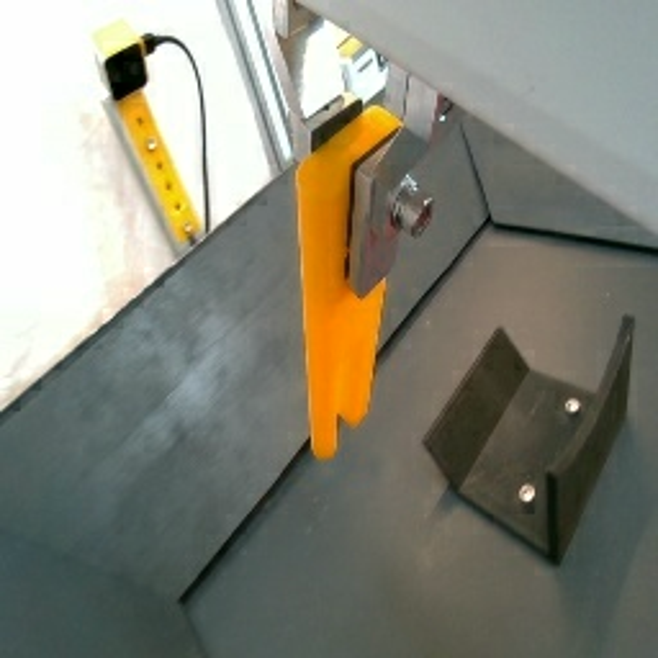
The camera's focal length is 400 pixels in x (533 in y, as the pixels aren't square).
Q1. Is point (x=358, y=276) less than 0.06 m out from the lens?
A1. no

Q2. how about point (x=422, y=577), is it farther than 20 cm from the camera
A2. yes

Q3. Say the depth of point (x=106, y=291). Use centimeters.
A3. The depth is 49.6 cm.

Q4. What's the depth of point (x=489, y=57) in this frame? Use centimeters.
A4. Roughly 6.9 cm.

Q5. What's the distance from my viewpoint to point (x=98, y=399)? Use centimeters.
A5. Maybe 38.3 cm.

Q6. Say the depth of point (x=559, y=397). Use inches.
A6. The camera is 13.4 in from point (x=559, y=397).

